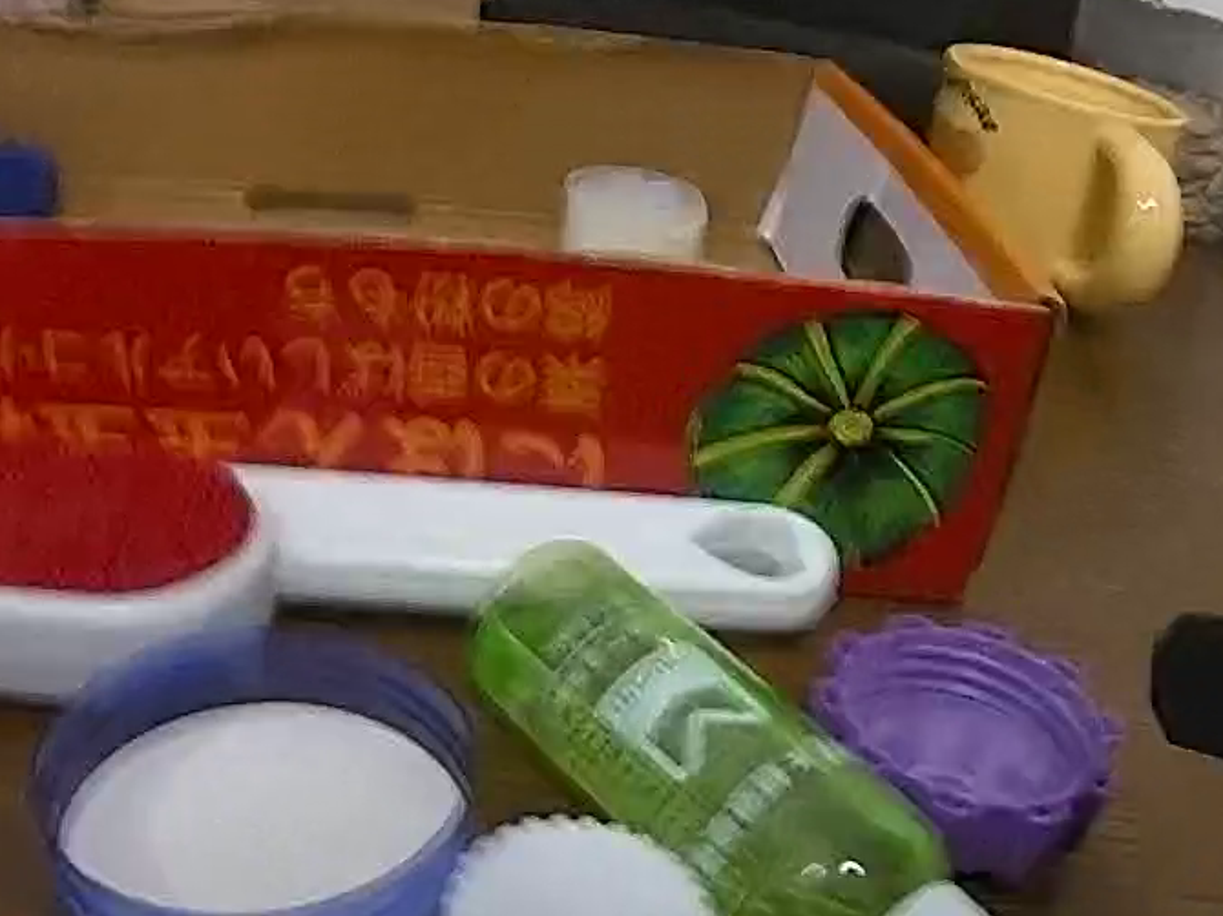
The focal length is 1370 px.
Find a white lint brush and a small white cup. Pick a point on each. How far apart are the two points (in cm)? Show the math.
White lint brush: at (146, 555), depth ≈ 22.2 cm
Small white cup: at (634, 208), depth ≈ 41.3 cm
Gap across the image ≈ 14.8 cm
Depth gap = 41.3 - 22.2 = 19.1 cm
Straight-line distance = √(gap across the image² + depth gap²) = √(14.8² + 19.1²) = 24.2 cm
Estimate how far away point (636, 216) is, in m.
0.41
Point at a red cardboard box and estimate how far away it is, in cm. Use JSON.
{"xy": [219, 373], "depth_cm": 24.6}
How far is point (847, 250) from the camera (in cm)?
37.8
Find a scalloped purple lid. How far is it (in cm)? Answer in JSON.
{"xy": [968, 747], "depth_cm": 21.3}
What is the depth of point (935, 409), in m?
0.26
